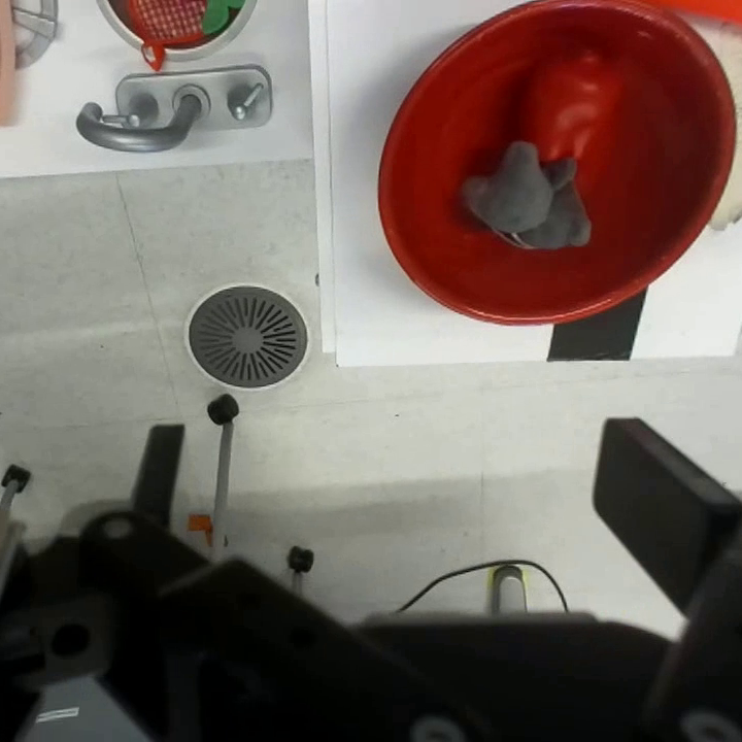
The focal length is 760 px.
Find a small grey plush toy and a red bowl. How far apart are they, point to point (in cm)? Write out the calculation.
Small grey plush toy: pixel (524, 202), depth ≈ 38.2 cm
Red bowl: pixel (656, 163), depth ≈ 37.7 cm
Gap across the image ≈ 6.7 cm
Depth gap = 38.2 − 37.7 = 0.5 cm
Straight-line distance = √(gap across the image² + depth gap²) = √(6.7² + 0.5²) = 6.7 cm
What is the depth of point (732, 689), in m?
0.07
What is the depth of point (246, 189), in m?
1.32
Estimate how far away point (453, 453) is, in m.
1.60
